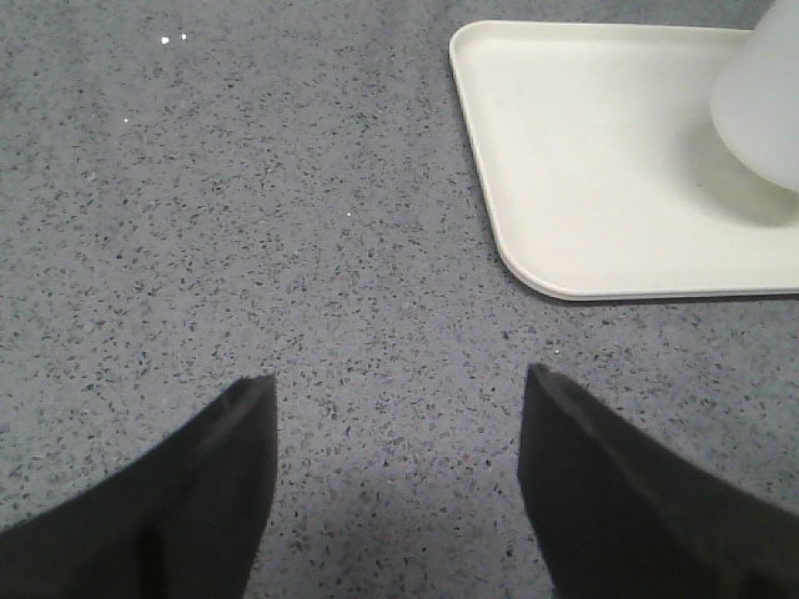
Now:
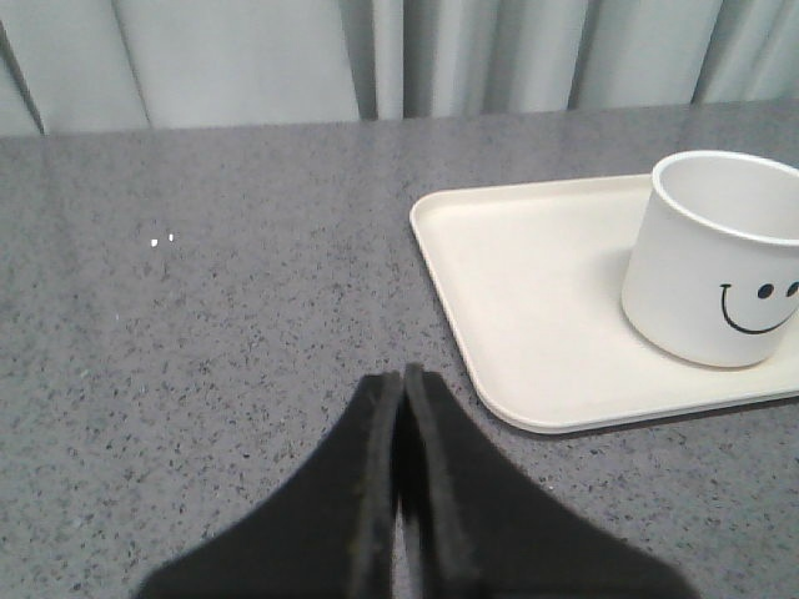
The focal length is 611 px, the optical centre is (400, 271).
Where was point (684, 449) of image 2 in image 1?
[696, 331]
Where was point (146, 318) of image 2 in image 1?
[157, 126]
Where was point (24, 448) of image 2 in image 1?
[32, 248]
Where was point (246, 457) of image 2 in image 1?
[258, 284]
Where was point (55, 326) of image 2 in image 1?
[59, 122]
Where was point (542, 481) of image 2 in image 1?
[549, 344]
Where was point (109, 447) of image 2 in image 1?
[119, 256]
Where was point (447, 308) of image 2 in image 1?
[478, 157]
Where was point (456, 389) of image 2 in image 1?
[475, 244]
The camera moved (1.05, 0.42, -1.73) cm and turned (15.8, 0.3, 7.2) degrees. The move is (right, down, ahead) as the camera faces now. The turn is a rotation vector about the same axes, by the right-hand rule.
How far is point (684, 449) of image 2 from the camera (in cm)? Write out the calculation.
Match in image 1: (696, 331)
Lens distortion: small
Without the rotation = (696, 331) rotated by (-15.8, -0.3, -7.2) degrees = (726, 469)
Parallax in x = 726 − 684 = 42 px
Pixels from centre = 726 − 400 = 326 px
Depth = (focal length × move right − pixels from centre × move ahead) ÷ parallax = (611 × 1.05 − 326 × (-1.73)) ÷ 42 = (641.55 − (-563.98)) ÷ 42 = 1205.53 ÷ 42 = 28.7 cm
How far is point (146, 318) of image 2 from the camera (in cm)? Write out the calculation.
Match in image 1: (157, 126)
Lens distortion: small
Without the rotation = (157, 126) rotated by (-15.8, -0.3, -7.2) degrees = (153, 328)
Parallax in y = 328 − 318 = 10 px
Pixels from centre = 328 − 271 = 57 px
Depth = (focal length × move down − pixels from centre × move ahead) ÷ parallax = (611 × 0.42 − 57 × (-1.73)) ÷ 10 = (256.62 − (-98.61)) ÷ 10 = 355.23 ÷ 10 = 35.5 cm
